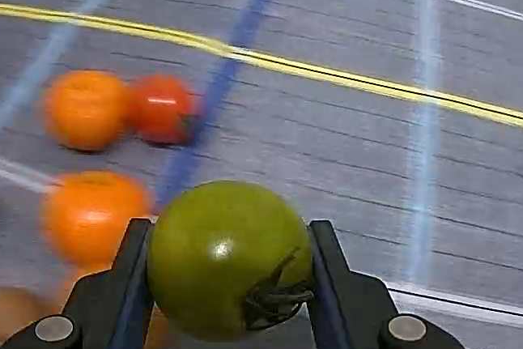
**Question:** If one arm comes in from the left edge of the photo and another from the right, which arm is farther from the small red tomato at pixel (163, 108), right or left?
**Answer:** Right.

**Question:** If the small red tomato at pixel (163, 108) must leave the photo by the nearest side, which way does it travel, right or left?
**Answer:** Left.

